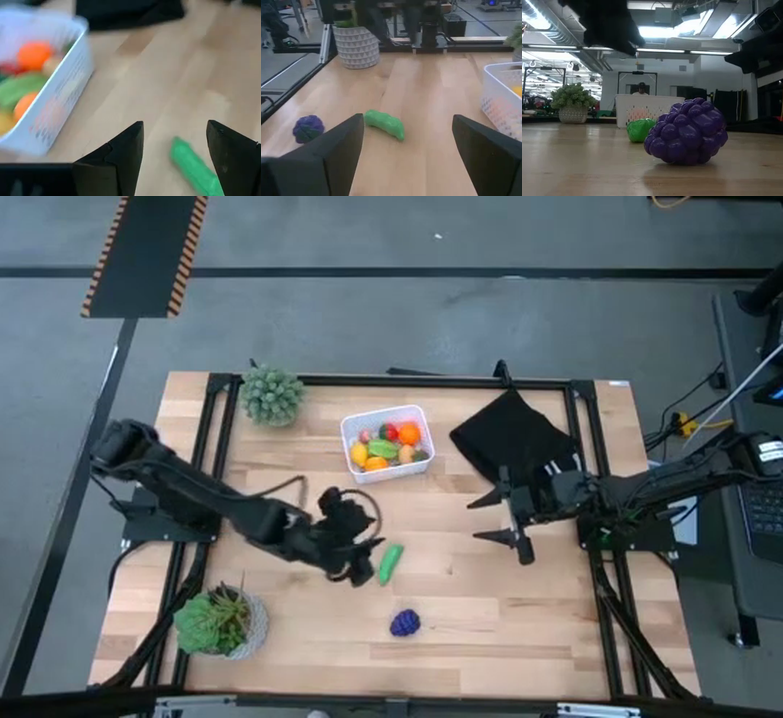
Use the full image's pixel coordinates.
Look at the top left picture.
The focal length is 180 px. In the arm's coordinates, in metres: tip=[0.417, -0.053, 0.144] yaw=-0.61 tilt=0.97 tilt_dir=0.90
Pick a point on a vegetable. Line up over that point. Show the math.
Vegetable: at (195, 170)
Going straight down, the gripper lands at: (153, 180)
Error right in the picture ≈ 0.049 m
Error up in the picture ≈ 0.006 m
Picture right, in the arm's axes = (cos(yaw), sin(yaw)) = (cos(-0.61), sin(-0.61)) = (0.820, -0.573)
Picture up, in the arm's axes = (-sin(yaw), cos(yaw)) = (0.573, 0.820)
Move = error right × picture right + error up × picture up = 0.049 × (0.820, -0.573) + 0.006 × (0.573, 0.820) = (0.044, -0.023) m
Goal = tip + move = (0.417, -0.053) + (0.044, -0.023) = (0.461, -0.076) m
Distance to move = √(0.044² + (-0.023)²) = 0.050 m
Lined up already (within 0.02 m)? 0.050 ≥ 0.02, so no
